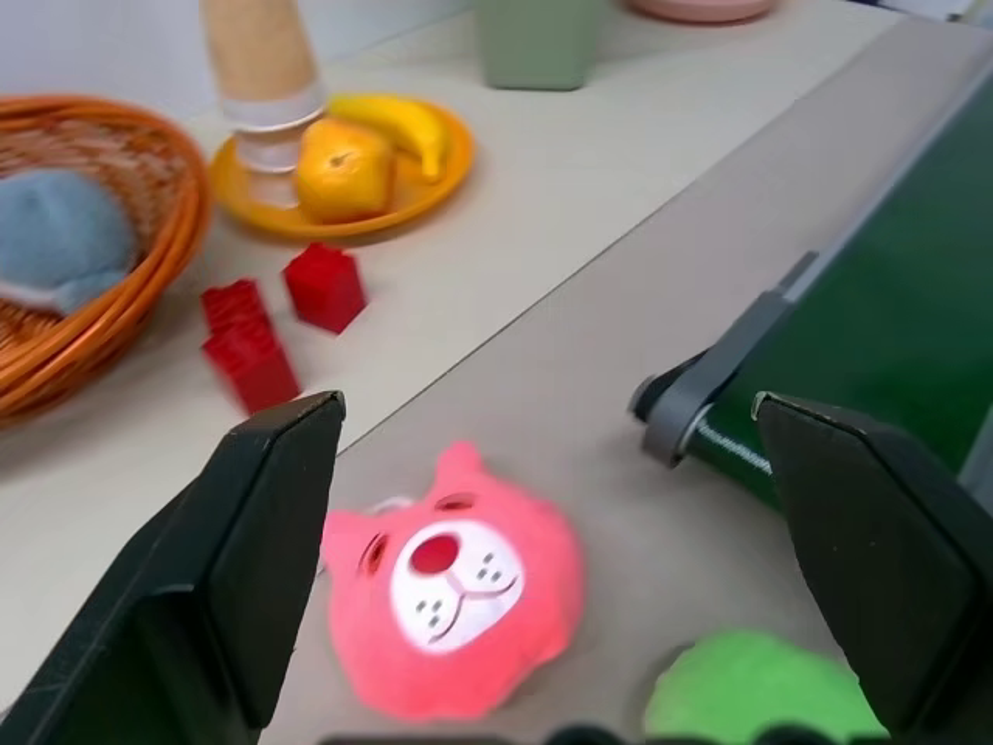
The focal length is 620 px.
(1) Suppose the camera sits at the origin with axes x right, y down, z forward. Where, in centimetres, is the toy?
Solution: (-9.4, -5.5, 33.3)
